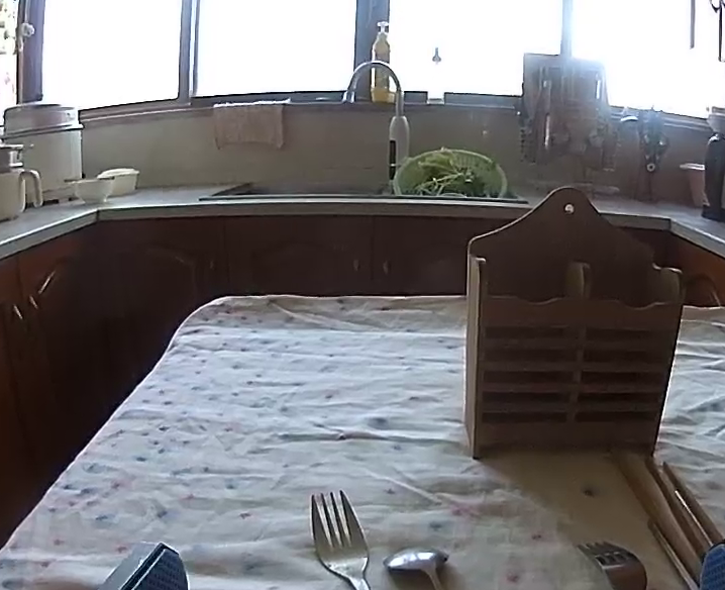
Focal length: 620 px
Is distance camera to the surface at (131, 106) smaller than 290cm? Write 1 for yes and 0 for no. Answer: 1
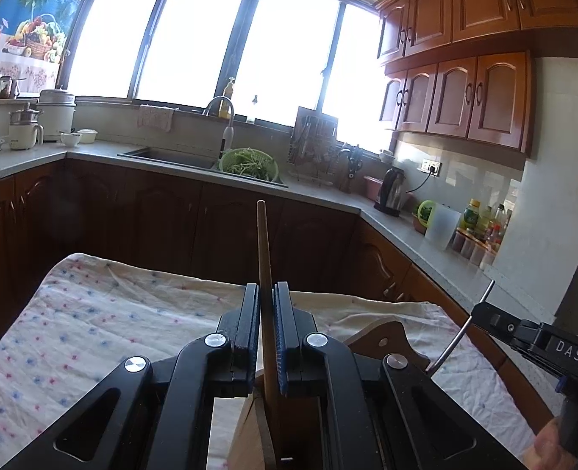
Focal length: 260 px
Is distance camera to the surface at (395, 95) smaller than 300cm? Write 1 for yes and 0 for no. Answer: 1
